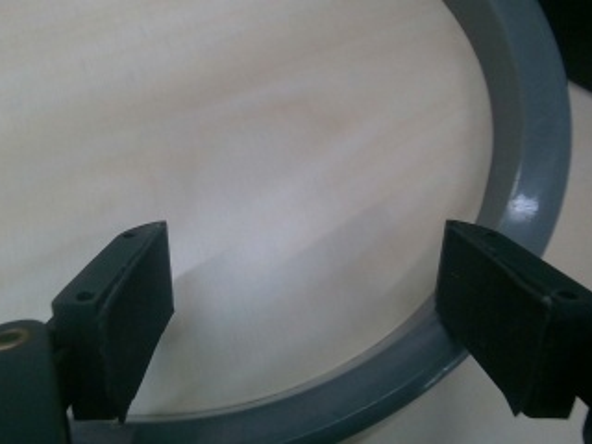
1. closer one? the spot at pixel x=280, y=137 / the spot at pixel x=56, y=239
the spot at pixel x=56, y=239
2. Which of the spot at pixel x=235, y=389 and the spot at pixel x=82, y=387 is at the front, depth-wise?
the spot at pixel x=82, y=387
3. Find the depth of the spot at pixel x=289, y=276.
~12.4 cm
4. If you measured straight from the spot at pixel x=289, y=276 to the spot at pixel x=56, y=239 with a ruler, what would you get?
~7.2 cm
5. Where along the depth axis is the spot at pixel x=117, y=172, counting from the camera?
~12.9 cm
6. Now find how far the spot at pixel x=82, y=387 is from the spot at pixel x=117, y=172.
~8.4 cm
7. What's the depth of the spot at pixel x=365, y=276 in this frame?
~12.8 cm
